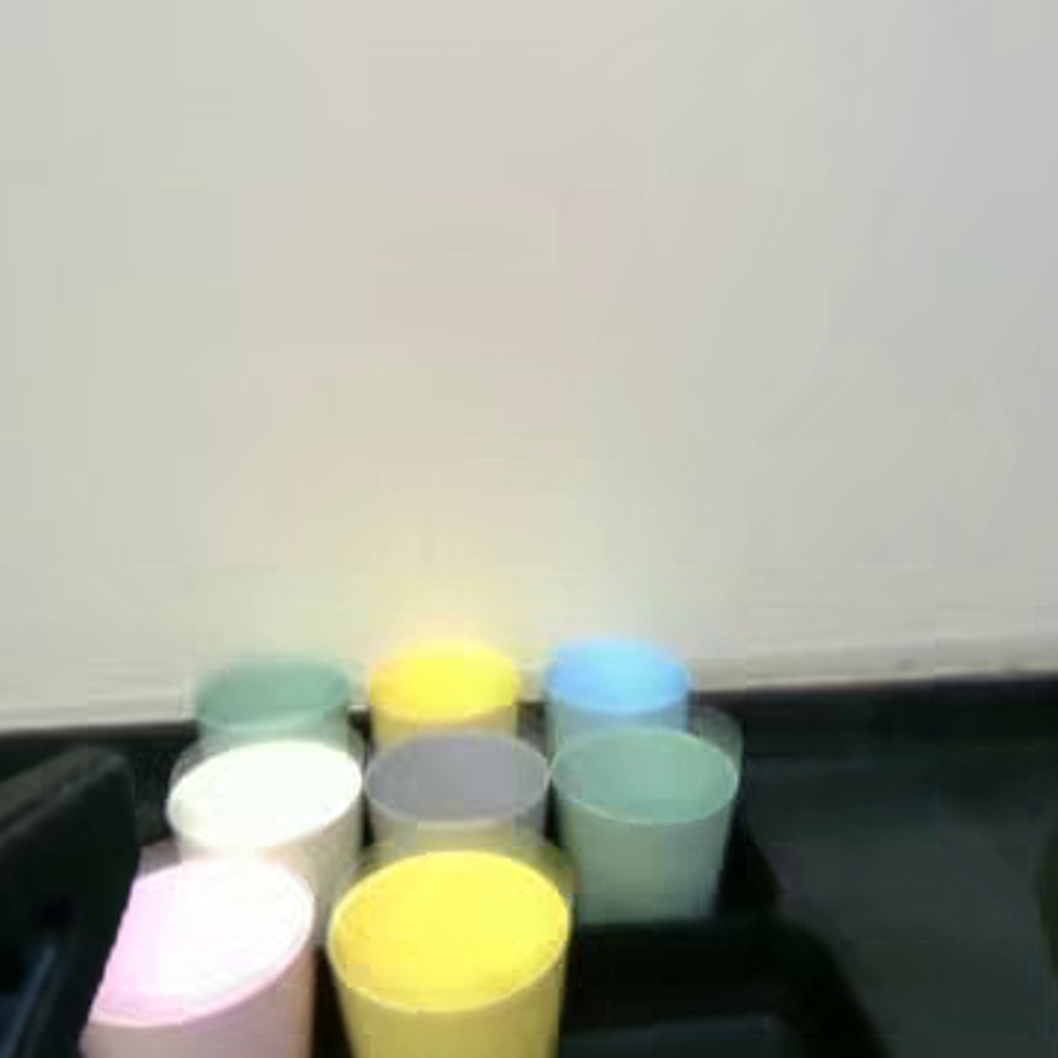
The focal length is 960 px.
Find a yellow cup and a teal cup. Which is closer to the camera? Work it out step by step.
Yellow cup: at (451, 924), depth ≈ 32.6 cm
Teal cup: at (648, 780), depth ≈ 41.7 cm
Compare the depths: 32.6 < 41.7
Answer: yellow cup
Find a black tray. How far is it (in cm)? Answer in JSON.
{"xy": [692, 988], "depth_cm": 36.5}
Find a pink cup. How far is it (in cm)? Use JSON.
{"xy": [210, 921], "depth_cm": 31.9}
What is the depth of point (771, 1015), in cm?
36.9
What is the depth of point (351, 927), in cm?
30.4
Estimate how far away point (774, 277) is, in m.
0.500
